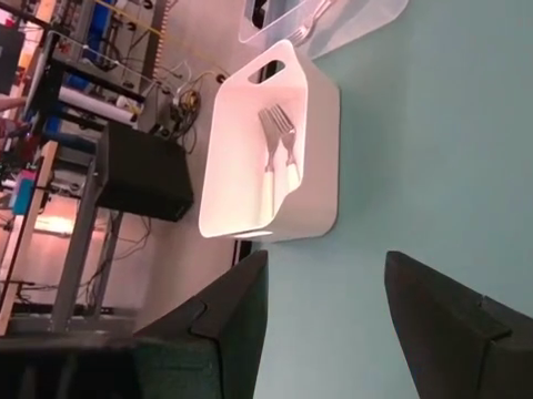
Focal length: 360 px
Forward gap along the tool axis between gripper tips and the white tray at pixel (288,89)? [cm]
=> about 33 centimeters
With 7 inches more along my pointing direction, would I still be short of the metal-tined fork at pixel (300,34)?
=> yes
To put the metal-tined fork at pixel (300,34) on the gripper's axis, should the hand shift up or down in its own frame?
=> up
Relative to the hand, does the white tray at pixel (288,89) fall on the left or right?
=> left
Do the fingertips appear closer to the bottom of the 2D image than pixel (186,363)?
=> no
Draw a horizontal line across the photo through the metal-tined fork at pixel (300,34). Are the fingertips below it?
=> yes
